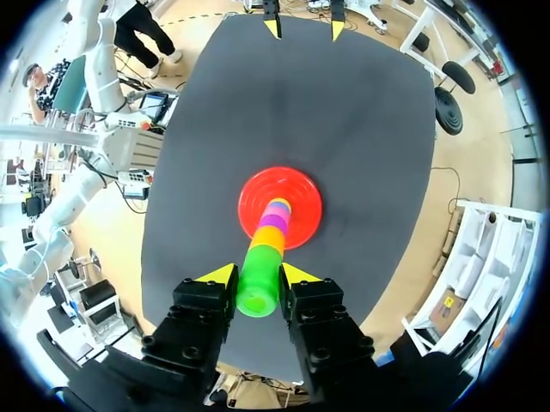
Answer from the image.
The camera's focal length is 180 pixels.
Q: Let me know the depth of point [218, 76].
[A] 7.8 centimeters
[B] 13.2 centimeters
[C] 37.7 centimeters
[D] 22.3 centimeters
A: C
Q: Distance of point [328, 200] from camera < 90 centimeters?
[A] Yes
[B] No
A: A
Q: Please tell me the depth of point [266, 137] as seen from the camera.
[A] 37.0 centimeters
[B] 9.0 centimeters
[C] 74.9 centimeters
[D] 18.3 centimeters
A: A
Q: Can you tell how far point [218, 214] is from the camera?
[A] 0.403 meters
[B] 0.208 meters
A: A
